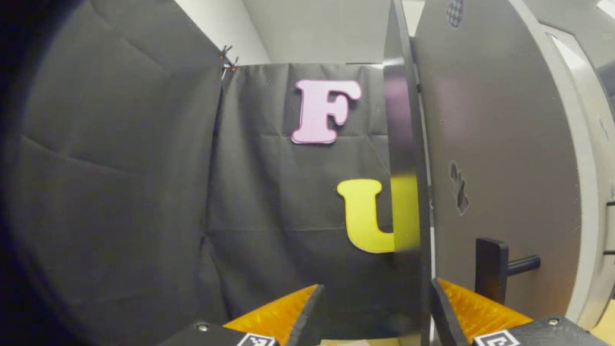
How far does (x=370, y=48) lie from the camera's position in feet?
10.443

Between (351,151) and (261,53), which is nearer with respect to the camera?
(351,151)

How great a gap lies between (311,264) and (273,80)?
1302 millimetres

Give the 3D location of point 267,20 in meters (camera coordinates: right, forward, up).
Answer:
(-0.751, 2.843, 2.435)

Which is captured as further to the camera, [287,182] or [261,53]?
[261,53]

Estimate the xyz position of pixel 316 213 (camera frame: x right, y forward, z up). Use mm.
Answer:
(45, 1296, -250)

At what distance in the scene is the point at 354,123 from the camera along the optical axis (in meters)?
1.409

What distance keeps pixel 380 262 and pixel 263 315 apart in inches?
50.85

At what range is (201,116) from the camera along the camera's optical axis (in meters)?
1.309

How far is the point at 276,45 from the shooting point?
3399mm

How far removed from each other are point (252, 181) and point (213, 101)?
65.0cm

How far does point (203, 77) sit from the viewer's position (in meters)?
1.329

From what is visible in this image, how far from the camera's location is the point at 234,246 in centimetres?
126.7

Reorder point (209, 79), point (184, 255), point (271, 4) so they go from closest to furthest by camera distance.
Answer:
point (184, 255)
point (209, 79)
point (271, 4)

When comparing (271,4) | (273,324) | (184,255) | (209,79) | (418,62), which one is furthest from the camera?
(271,4)

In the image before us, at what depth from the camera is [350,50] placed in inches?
130.92

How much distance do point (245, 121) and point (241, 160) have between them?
28.1cm

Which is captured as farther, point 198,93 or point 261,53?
point 261,53

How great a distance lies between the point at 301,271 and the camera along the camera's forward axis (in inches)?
48.33

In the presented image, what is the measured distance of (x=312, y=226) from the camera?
128.1 centimetres

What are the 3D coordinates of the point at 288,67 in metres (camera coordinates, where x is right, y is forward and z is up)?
(-0.166, 1.529, 0.810)

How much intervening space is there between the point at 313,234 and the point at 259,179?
0.450m

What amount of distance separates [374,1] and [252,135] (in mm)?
2546
